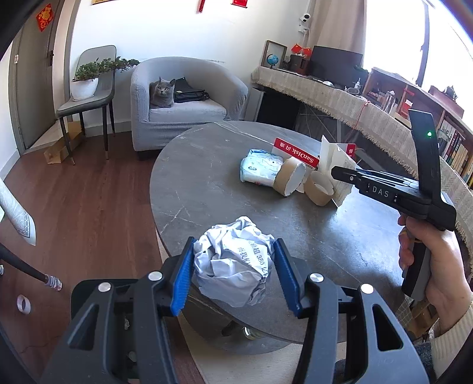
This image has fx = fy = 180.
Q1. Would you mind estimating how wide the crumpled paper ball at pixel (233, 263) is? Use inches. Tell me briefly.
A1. Best guess: 1.8 in.

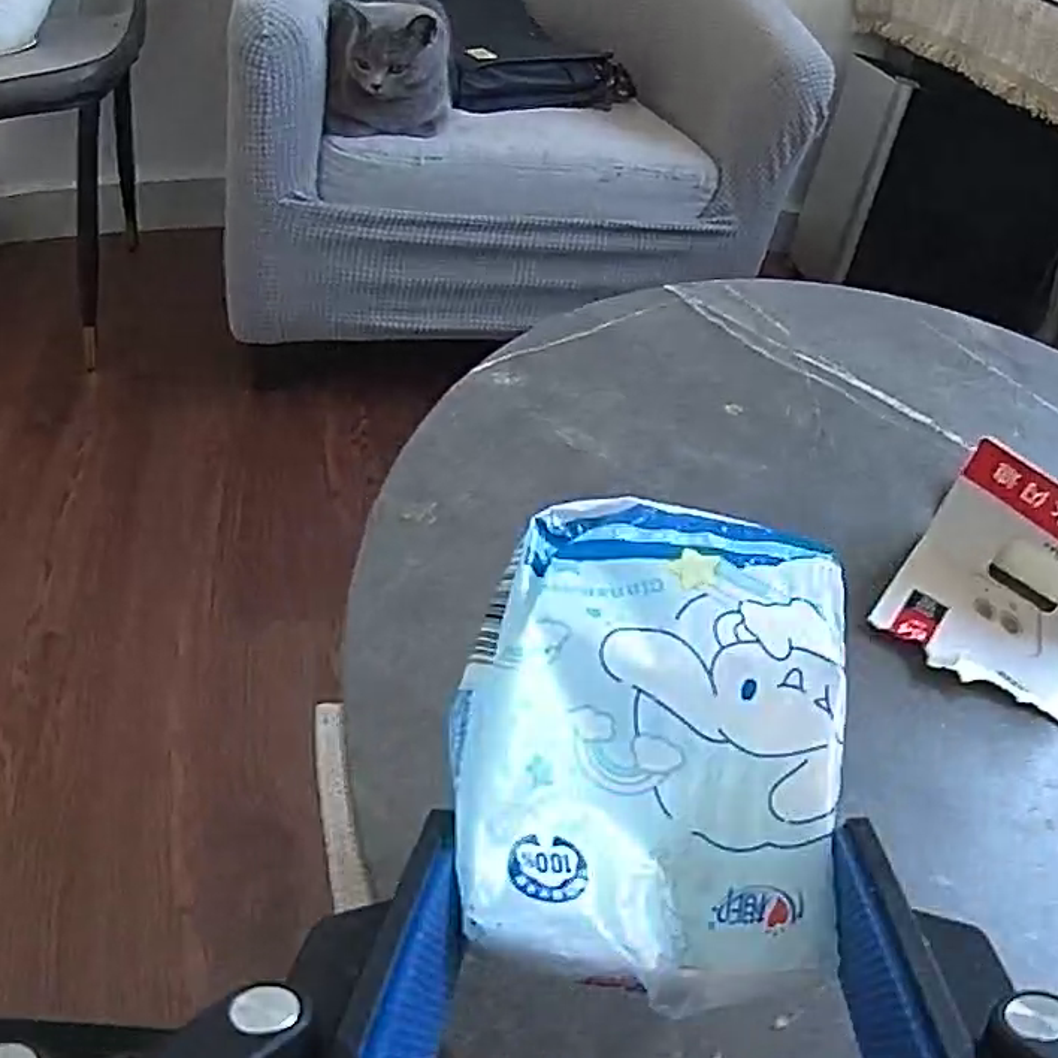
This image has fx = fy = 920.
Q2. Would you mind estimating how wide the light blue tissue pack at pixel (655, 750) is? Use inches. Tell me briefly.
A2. Best guess: 2.1 in.

